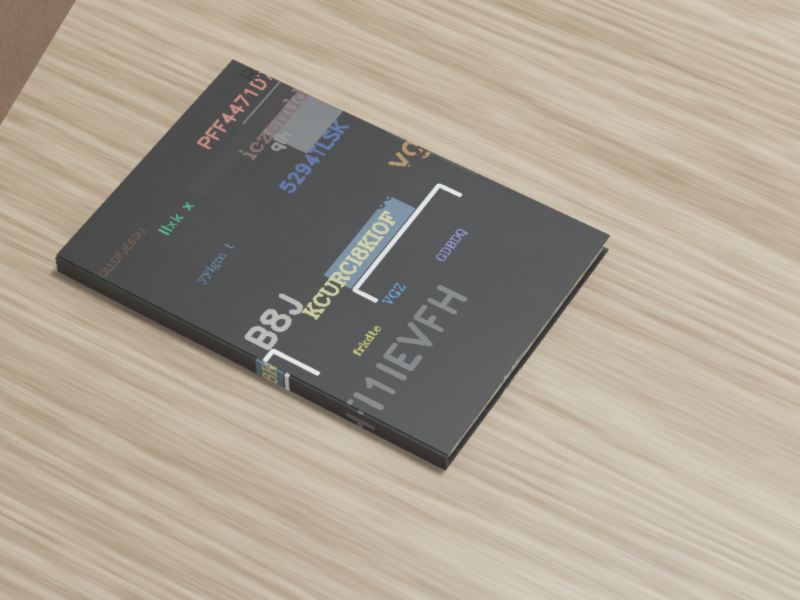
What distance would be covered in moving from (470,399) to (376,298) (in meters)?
0.062

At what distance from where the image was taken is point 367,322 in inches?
40.18

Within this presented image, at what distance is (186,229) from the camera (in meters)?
1.051

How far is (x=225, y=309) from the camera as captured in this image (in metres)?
1.025

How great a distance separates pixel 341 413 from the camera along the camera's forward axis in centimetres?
100.3

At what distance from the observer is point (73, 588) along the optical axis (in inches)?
37.76

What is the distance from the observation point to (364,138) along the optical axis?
3.541ft

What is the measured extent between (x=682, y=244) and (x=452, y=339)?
0.110 meters

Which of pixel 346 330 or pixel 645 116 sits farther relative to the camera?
pixel 645 116

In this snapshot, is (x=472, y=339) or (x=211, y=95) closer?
(x=472, y=339)

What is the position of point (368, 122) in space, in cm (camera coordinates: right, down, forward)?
(-1.3, -7.5, 108.5)

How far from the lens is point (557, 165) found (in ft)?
3.551

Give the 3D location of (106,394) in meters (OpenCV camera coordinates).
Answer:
(-0.115, 0.037, 1.013)

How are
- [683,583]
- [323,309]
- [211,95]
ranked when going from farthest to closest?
[211,95] > [323,309] > [683,583]

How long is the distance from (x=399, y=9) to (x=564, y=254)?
162 millimetres

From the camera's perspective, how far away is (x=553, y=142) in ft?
3.576

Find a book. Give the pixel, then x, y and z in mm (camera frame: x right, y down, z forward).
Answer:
(336,260), at (-26, -16, 1040)

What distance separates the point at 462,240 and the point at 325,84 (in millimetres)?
112
